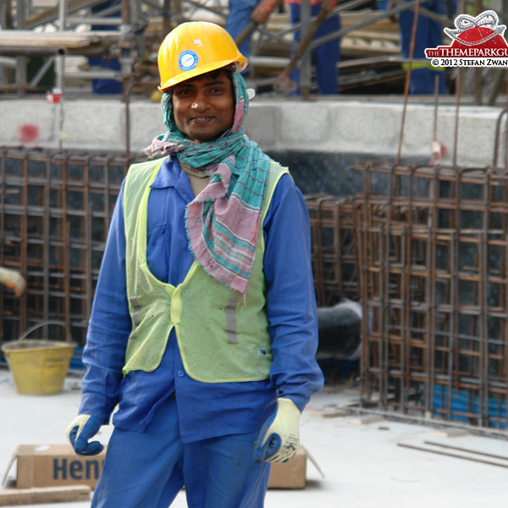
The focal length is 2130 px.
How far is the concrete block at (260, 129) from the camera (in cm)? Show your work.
Opposite edges: (265, 104), (263, 151)
Real size ≈ 36.7 cm
Size in pixels = √((265 - 263)² + (151 - 104)²) = 47 px
Depth = focal length · real size / size in pixels = 2130 · 36.7 / 47 = 1663.2 cm
